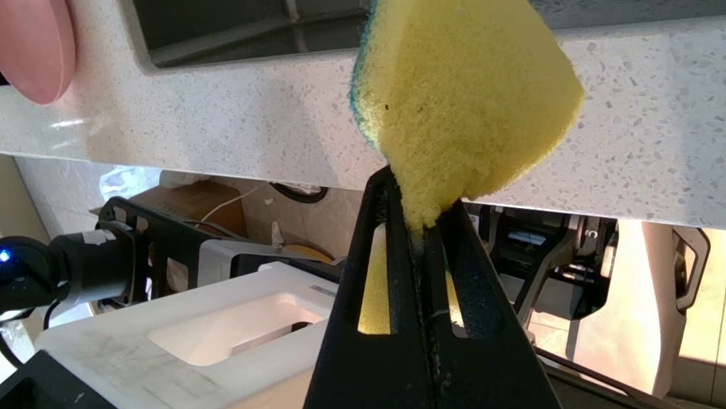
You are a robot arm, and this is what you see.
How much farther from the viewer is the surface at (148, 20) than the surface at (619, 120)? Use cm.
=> Estimated 23.8 centimeters.
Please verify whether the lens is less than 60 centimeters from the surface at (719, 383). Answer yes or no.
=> no
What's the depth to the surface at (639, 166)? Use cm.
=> I'd say 26.2 centimeters.
